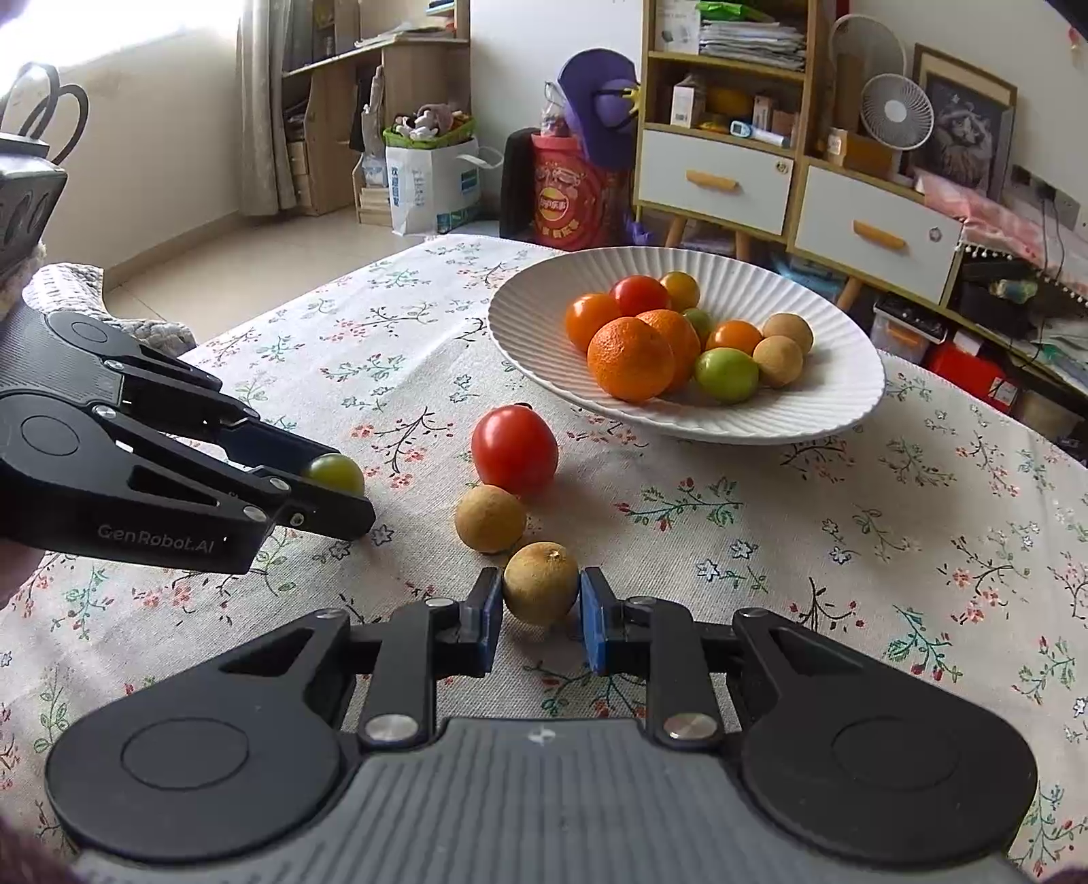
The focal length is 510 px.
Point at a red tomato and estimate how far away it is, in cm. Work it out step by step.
Position in the image: (515, 452)
Opposite edges: (500, 407), (528, 493)
Size in pixels = sqrt((528 - 500)^2 + (493 - 407)^2) = 90 px
True size ≈ 3.5 cm
Depth = focal length * true size / size in pixels = 510 * 3.5 / 90 = 19.8 cm
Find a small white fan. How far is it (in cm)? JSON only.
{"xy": [897, 111], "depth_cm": 66.9}
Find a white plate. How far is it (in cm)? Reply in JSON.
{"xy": [840, 385], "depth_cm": 21.2}
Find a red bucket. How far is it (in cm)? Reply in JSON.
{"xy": [579, 198], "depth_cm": 120.4}
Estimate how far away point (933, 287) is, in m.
0.759
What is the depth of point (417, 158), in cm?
128.4
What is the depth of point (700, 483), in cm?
20.7
